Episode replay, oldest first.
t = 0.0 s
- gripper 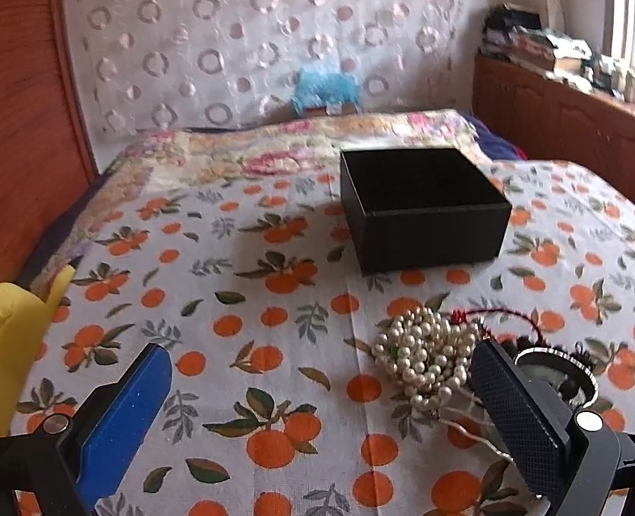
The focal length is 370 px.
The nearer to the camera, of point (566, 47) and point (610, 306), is point (610, 306).
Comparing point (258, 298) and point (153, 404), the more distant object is point (258, 298).
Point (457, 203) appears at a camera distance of 35.9 cm.
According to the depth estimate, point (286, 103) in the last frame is 201.6 cm from the camera.
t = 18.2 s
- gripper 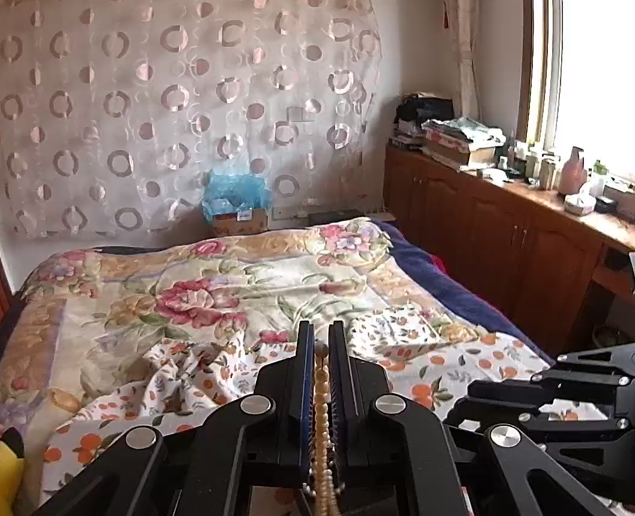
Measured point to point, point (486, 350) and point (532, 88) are 176.7 cm apart.
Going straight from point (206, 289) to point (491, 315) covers 90.3 cm.
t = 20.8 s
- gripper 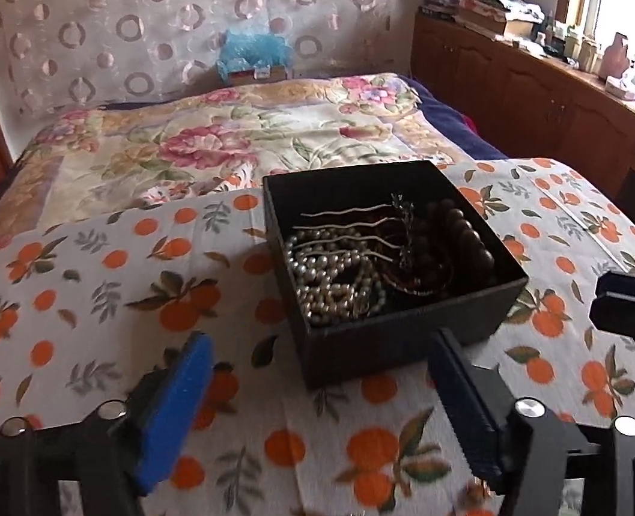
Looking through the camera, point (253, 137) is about 99.3 cm away.
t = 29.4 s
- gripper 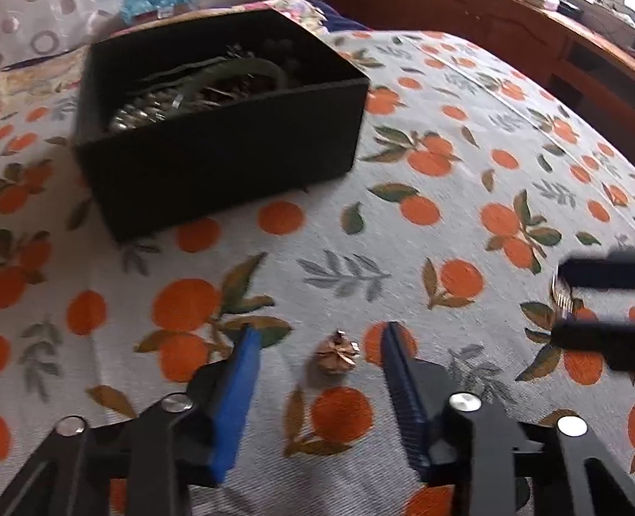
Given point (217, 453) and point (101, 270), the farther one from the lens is point (101, 270).
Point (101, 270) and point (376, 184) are 14.3 cm apart.
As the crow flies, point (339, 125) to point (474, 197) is 8.9 cm.
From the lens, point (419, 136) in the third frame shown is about 103.9 cm away.
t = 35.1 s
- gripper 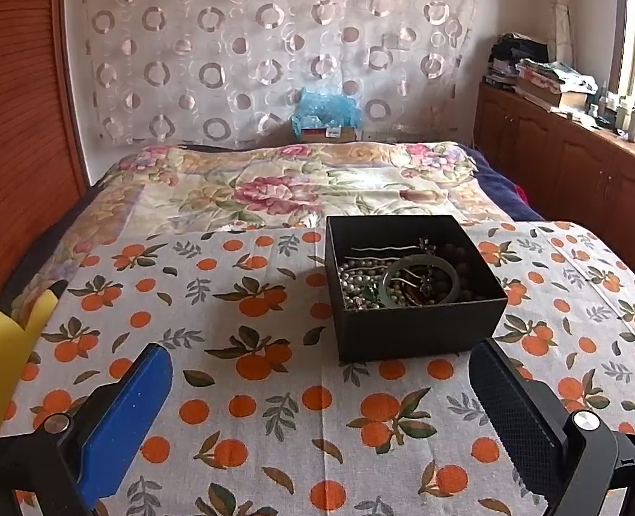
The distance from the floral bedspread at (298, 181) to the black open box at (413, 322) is 103.1 cm.
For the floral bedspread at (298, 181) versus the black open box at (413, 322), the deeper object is the floral bedspread.
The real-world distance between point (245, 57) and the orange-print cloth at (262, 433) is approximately 198.4 cm.
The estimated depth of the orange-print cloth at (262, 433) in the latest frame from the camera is 22.4 cm.
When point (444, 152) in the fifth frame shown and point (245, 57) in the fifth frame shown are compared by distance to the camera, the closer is point (444, 152) in the fifth frame shown.
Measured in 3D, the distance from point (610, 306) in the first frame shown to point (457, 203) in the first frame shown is 18.8 cm.
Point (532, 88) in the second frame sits 160.1 cm from the camera.
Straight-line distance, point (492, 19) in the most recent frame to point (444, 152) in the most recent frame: 120.1 cm.
